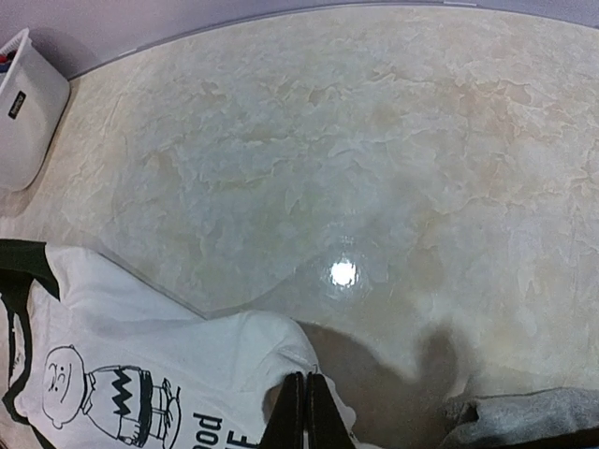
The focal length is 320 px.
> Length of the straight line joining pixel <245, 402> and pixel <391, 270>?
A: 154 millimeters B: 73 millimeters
A
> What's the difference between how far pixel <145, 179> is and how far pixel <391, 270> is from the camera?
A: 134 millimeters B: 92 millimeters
B
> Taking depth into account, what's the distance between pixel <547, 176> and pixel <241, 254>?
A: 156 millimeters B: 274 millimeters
B
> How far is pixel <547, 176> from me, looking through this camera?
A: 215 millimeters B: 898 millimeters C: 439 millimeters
A
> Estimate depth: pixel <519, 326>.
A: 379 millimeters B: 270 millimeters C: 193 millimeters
C
